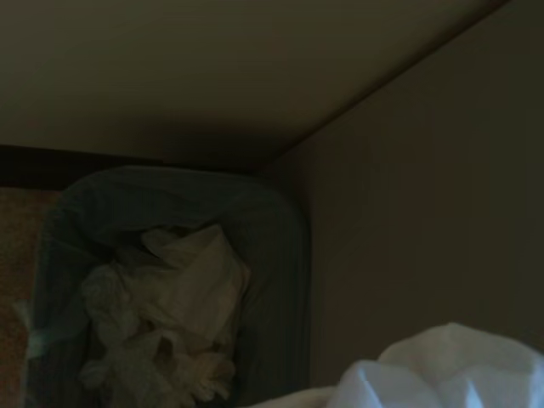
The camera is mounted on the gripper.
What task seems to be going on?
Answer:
Something white, possibly a tissue or bag, seems to be getting thrown into a bin.
Camera distance of the surface at (522,213)?
Answer:
Approx. 270 mm
Determine whether the surface at (306,349) or the surface at (114,372) is closer to the camera.
Answer:
The surface at (306,349)
How far from the camera would you say the bin at (286,222) is?
Answer:
Approx. 543 mm
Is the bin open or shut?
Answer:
Open
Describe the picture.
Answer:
A dim view down into a lined bin holding crumpled pale material, set in a corner, with something white and crinkled at the bottom right.
